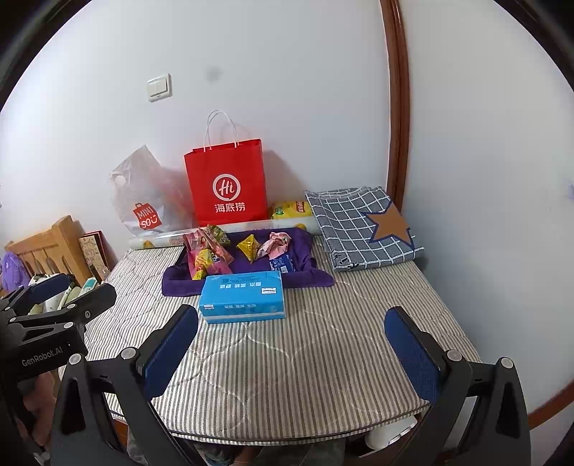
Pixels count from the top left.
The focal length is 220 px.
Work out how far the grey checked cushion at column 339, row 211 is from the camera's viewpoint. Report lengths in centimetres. Roughly 65.3 cm.
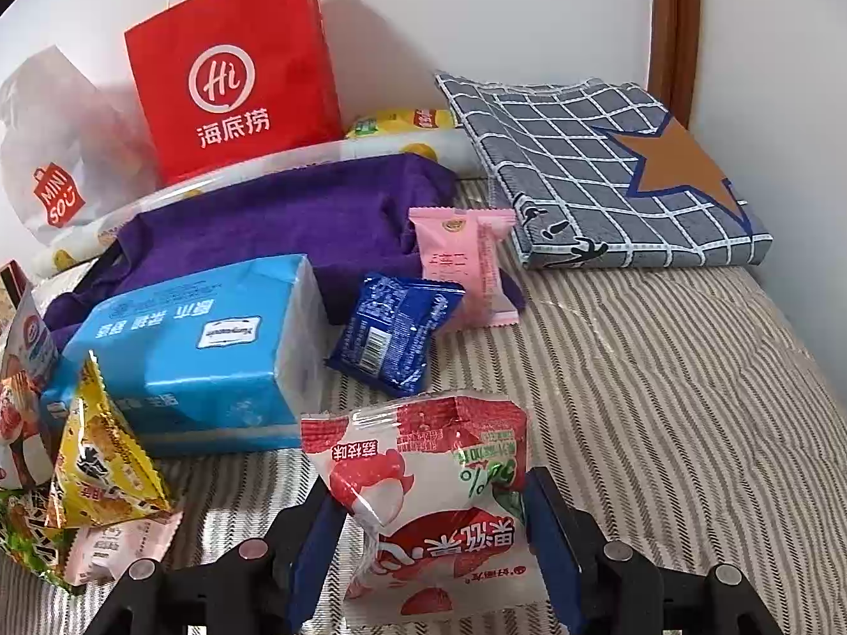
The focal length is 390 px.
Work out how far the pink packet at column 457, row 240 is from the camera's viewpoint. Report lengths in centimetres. Roughly 18.5 cm.
